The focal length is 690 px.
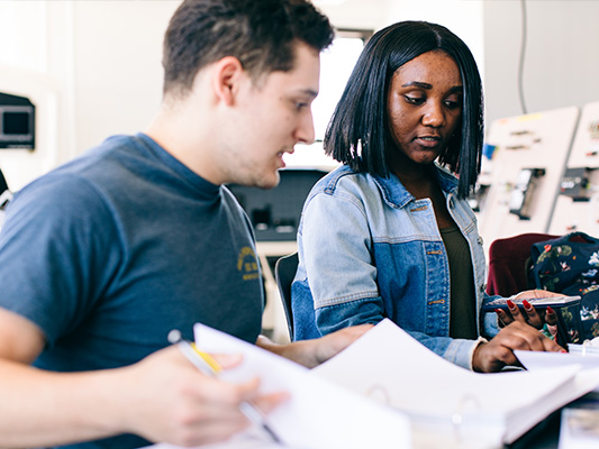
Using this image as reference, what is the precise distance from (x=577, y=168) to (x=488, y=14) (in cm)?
109

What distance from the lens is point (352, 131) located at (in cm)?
136

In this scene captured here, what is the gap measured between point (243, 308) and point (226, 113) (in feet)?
0.86

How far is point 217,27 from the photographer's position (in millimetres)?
846

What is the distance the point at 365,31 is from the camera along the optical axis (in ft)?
18.2

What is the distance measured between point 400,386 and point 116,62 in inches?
182

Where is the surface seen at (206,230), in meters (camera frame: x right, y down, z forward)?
(-0.12, 0.01, 0.88)

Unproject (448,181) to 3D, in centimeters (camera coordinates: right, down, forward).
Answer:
(33, -10, 153)

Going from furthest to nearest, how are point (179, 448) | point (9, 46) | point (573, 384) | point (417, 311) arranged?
1. point (9, 46)
2. point (417, 311)
3. point (573, 384)
4. point (179, 448)

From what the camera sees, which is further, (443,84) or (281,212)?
(281,212)

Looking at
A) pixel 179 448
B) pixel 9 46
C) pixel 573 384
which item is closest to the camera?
pixel 179 448

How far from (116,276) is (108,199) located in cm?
9

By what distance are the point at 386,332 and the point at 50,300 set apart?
0.37 meters

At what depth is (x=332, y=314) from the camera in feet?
3.95

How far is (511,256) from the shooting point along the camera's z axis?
2.16 meters

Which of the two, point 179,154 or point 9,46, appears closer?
point 179,154

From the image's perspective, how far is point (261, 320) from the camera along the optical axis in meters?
1.00

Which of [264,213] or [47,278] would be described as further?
[264,213]

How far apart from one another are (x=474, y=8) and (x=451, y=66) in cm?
294

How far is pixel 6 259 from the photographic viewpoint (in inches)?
26.1

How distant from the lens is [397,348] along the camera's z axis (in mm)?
786

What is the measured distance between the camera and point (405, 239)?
4.38 ft

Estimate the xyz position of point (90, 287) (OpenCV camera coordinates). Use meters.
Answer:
(-0.23, 0.07, 0.74)
